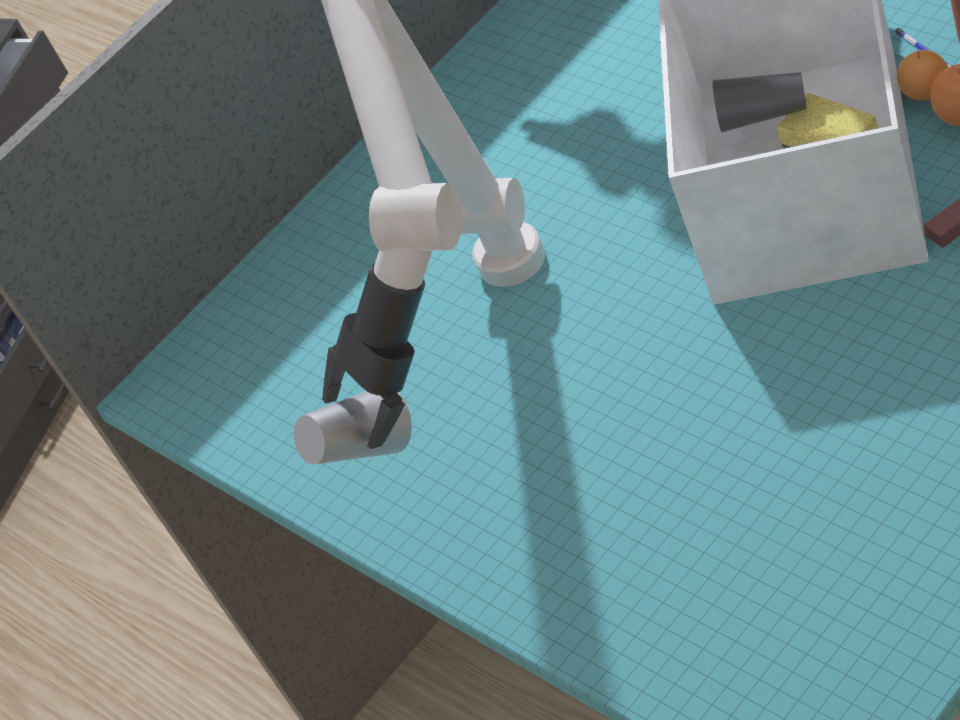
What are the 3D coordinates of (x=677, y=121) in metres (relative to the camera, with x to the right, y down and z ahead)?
(0.235, -0.283, 2.553)

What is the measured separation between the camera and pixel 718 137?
277.3 centimetres

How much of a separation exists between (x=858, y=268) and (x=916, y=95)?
0.916ft

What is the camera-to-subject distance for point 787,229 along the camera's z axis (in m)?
2.493

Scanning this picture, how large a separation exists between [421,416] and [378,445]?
344 mm

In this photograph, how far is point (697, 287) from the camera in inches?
103.05

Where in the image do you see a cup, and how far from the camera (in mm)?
[348, 431], 2270 mm

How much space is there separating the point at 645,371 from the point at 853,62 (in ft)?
1.784

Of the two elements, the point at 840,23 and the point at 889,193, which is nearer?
the point at 889,193

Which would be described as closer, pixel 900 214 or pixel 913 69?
pixel 900 214

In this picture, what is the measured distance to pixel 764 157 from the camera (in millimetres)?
2409

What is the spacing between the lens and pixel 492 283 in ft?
8.925

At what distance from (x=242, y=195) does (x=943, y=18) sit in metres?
0.950

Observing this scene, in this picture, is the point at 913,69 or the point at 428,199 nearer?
the point at 428,199

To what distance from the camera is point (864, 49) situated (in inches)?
109.15

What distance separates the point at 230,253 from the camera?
289.2cm

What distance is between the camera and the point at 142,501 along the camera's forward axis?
3.908 meters

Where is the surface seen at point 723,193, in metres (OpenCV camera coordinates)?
(0.278, -0.190, 2.452)
